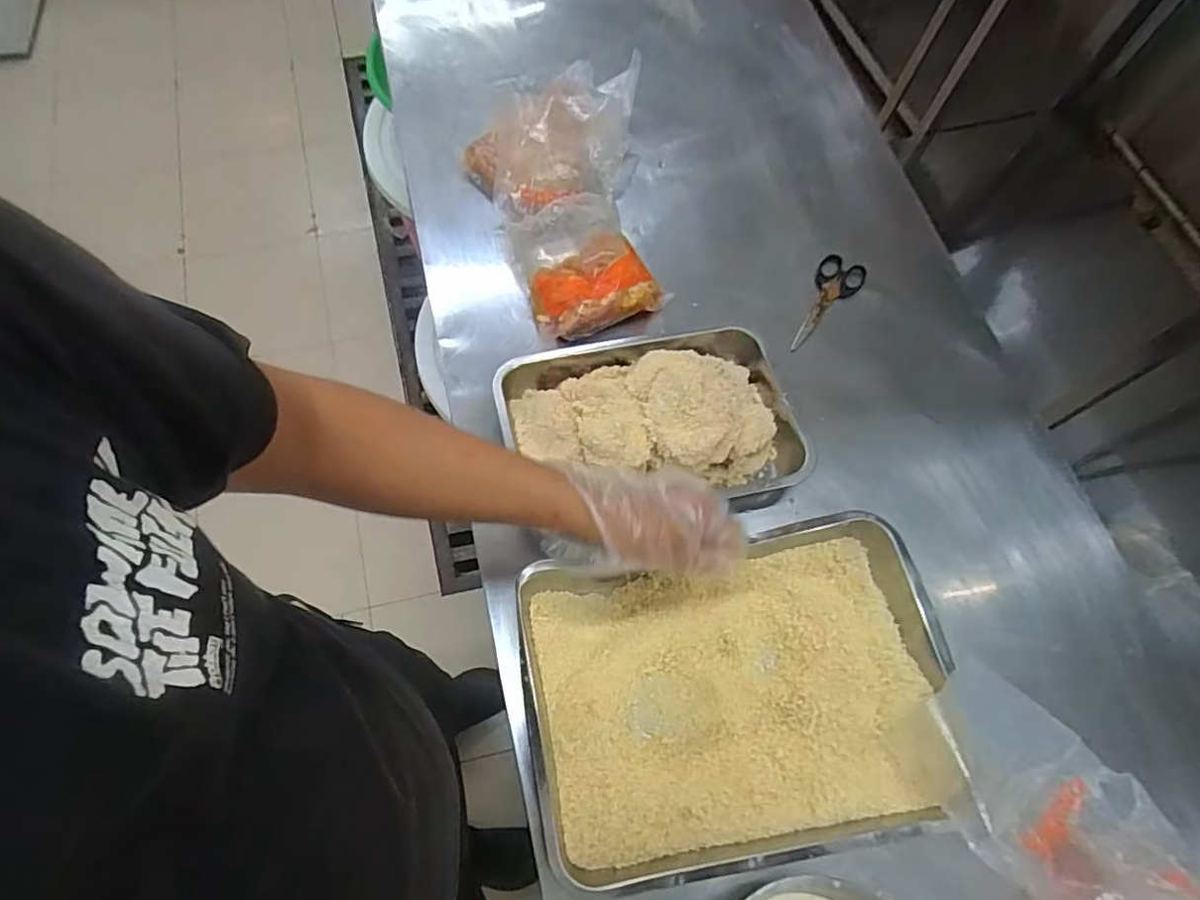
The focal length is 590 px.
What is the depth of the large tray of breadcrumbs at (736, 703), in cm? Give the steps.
Edges: (533, 746), (950, 668)
Real size across the line of sight ≈ 39.3 cm
Size in the image = √((950 - 533)² + (746 - 668)²) = 424 px
Depth = focal length × real size / size in the image = 590 × 39.3 / 424 = 54.7 cm
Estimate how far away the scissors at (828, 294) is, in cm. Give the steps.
Edges: (837, 254), (794, 352)
Real size across the line of sight ≈ 13.4 cm
Size in the image = √((837 - 794)² + (352 - 254)²) = 107 px
Depth = focal length × real size / size in the image = 590 × 13.4 / 107 = 73.9 cm
